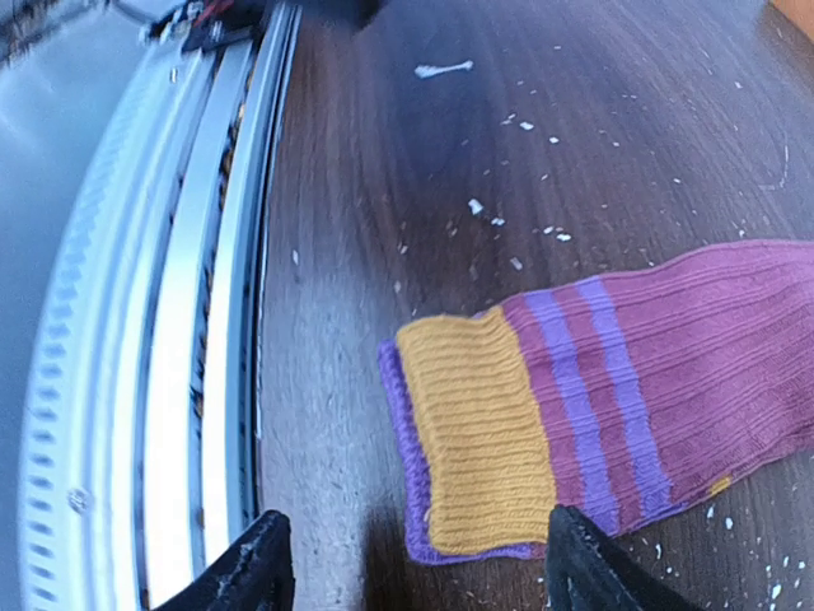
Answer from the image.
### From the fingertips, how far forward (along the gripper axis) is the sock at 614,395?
Roughly 0.042 m

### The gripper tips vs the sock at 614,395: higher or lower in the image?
Lower

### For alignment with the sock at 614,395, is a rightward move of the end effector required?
Yes

